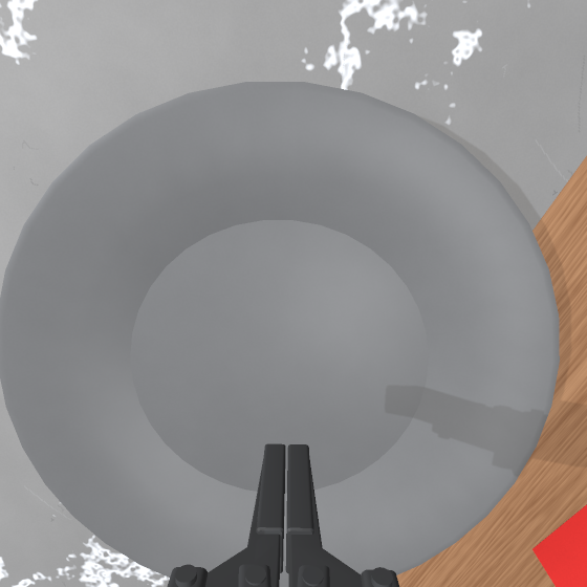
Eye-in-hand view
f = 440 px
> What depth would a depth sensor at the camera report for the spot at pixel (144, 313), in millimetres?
199
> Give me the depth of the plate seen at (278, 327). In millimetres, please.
201
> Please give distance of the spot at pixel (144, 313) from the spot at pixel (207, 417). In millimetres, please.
59
